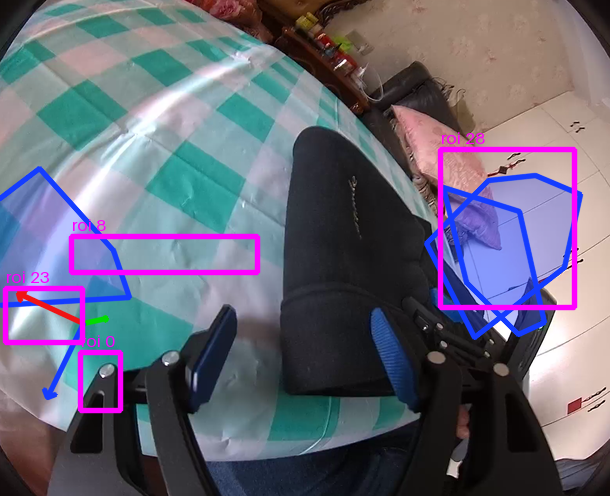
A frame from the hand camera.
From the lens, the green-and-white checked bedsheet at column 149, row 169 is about 11.5 centimetres away.
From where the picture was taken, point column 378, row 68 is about 109.4 centimetres away.
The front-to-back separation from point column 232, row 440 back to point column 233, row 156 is 8.0 centimetres.
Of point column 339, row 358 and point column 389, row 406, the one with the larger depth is point column 389, row 406.
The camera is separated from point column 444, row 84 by 103.3 centimetres.
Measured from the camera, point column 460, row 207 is 91.3 centimetres away.
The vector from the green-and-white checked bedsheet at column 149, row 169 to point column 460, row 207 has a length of 113.0 centimetres.
